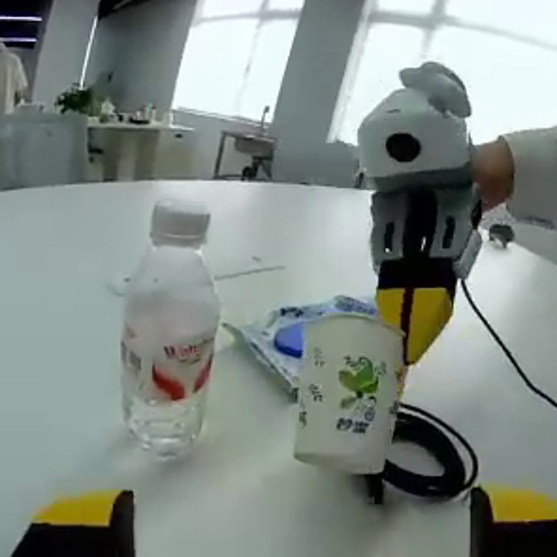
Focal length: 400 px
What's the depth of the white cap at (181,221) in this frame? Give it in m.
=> Around 0.19 meters
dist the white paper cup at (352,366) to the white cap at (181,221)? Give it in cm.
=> Around 12 centimeters
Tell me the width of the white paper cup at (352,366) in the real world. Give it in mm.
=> Around 56 millimeters
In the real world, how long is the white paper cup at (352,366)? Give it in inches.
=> Around 3 inches
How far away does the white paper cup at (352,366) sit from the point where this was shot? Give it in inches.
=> Around 8 inches
